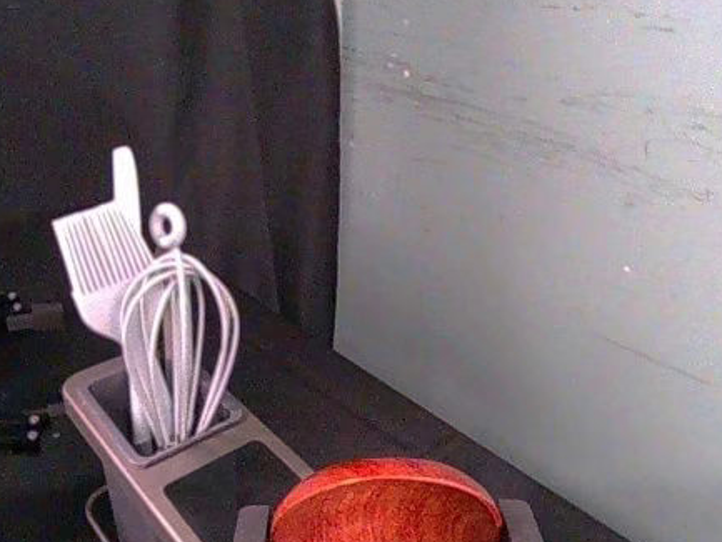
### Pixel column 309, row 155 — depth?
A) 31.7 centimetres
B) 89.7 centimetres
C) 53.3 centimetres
B

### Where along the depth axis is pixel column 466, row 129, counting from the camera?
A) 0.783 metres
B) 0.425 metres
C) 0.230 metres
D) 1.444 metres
A

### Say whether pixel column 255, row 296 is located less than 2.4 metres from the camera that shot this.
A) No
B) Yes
B

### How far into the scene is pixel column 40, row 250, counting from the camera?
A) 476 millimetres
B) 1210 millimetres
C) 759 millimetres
C

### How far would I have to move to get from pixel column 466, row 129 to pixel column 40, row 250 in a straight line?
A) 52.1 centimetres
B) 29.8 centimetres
A

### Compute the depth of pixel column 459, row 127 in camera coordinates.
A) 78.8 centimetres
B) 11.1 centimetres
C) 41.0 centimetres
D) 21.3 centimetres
A

